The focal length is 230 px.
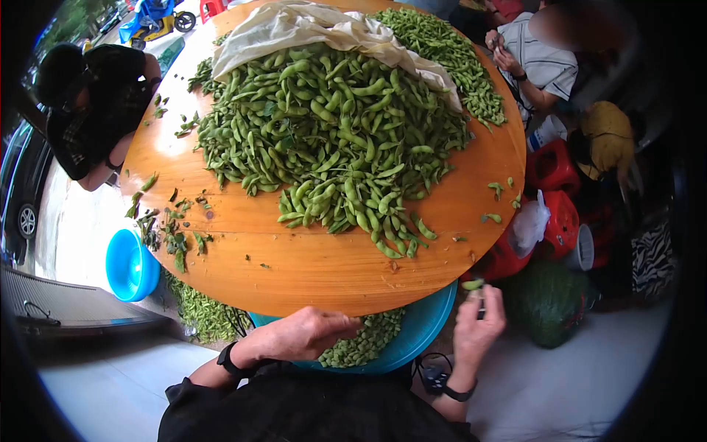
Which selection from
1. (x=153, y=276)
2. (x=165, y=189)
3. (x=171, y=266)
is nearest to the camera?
(x=171, y=266)

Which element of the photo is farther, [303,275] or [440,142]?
[440,142]

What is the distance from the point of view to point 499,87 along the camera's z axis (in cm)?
52.1

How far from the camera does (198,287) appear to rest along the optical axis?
0.313 m

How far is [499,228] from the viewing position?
37.7cm

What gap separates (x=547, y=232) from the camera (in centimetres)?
75.8

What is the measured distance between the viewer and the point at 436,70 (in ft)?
1.382

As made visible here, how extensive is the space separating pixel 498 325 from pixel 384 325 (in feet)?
0.855

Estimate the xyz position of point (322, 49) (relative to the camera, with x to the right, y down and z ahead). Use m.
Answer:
(-0.028, -0.238, 0.275)

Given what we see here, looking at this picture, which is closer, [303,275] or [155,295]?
[303,275]

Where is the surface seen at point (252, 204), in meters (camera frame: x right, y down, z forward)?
(-0.151, -0.006, 0.364)

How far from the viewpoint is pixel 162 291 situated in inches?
35.20

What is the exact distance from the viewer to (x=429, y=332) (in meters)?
0.351

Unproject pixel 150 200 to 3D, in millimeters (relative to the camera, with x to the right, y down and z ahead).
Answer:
(-403, -16, 350)

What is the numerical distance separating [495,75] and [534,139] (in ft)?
4.474

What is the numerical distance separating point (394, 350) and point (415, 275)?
0.172 meters

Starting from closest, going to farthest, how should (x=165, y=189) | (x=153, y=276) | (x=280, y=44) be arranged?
(x=280, y=44)
(x=165, y=189)
(x=153, y=276)

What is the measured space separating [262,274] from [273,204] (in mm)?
118

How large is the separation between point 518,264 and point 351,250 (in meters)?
0.741

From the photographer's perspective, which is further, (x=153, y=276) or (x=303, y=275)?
(x=153, y=276)

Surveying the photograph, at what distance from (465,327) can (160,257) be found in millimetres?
523

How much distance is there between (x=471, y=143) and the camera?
0.430 m

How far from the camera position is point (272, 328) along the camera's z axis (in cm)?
24.6
